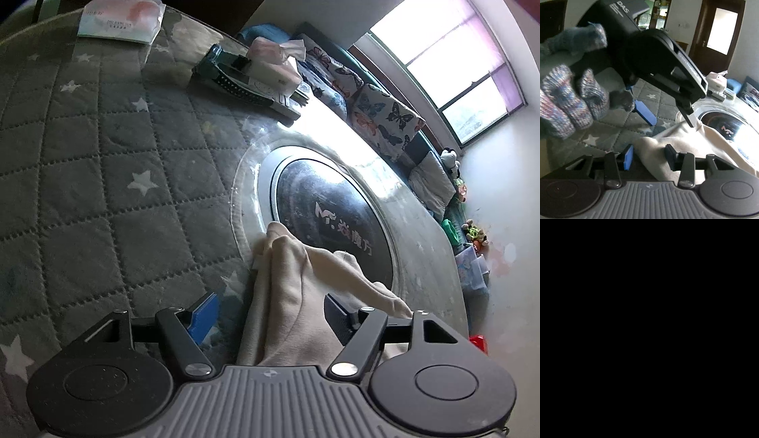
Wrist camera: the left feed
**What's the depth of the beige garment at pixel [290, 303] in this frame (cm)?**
18 cm

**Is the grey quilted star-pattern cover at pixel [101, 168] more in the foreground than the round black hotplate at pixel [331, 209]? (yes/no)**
yes

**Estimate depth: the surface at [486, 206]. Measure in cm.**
198 cm

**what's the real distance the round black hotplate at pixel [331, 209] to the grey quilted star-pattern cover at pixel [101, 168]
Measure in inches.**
11 in

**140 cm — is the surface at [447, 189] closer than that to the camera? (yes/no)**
no

